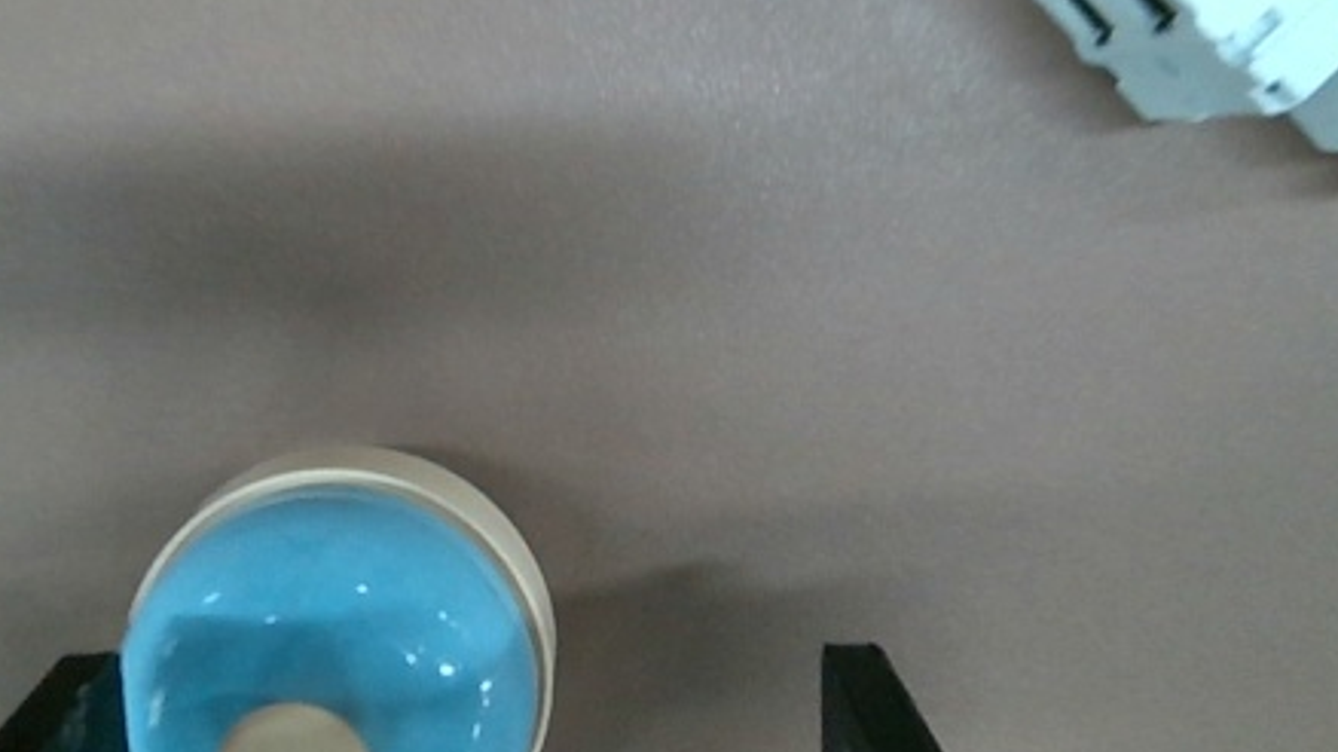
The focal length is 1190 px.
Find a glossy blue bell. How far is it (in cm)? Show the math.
Position in the image: (340, 719)
Edges: (126, 684), (548, 684)
Apparent size = 548 - 126 = 422 px
True size ≈ 5.5 cm
Depth = focal length · true size / apparent size = 1190 · 5.5 / 422 = 15.5 cm
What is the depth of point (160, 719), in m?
0.147
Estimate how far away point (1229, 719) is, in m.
0.183
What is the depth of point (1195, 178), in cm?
17.7
